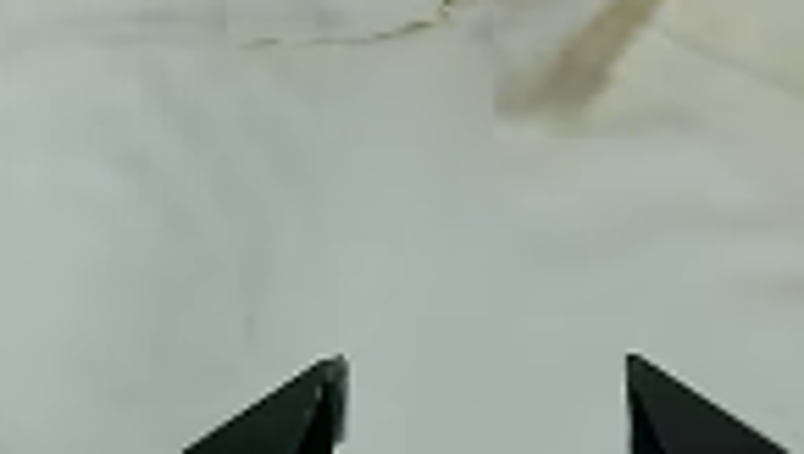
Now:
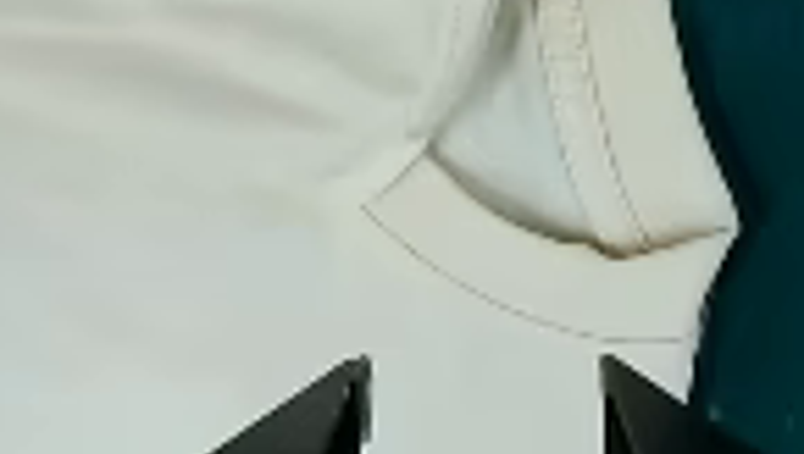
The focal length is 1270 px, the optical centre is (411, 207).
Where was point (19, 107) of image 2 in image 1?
[629, 290]
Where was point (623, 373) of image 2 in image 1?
on the gripper
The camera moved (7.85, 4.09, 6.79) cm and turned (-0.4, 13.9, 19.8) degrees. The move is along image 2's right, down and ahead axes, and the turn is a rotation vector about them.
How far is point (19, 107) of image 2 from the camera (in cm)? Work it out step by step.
Match in image 1: (629, 290)
Lens distortion: small
With the camera's turn undone = (629, 290) rotated by (0.4, -13.9, -19.8) degrees = (338, 255)
Shift in x = 338 - 19 = 319 px
Pixels from centre = 338 - 411 = -73 px
Depth = (focal length * move right - pixels from centre * move ahead) / shift = (1270 * 7.85 - (-73) * 6.79) / 319 = (9969.5 - (-495.67)) / 319 = 10465.17 / 319 = 32.8 cm
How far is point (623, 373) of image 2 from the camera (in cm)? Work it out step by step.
Match in image 1: it moves with the camera, so can't triangulate
Depth by eye: about 16.0 cm
